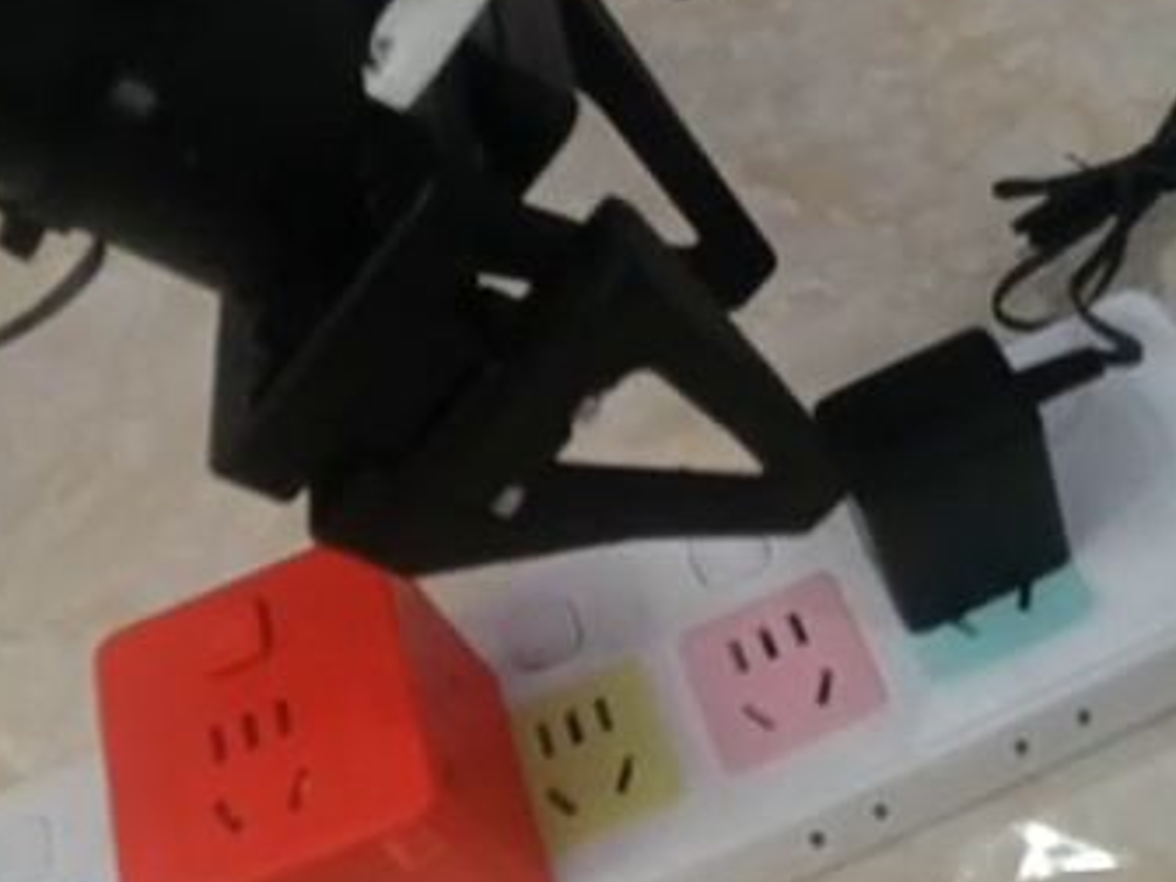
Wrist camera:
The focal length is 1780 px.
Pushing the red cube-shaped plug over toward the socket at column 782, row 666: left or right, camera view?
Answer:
right
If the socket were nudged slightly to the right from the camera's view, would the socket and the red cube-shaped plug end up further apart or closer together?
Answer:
further apart
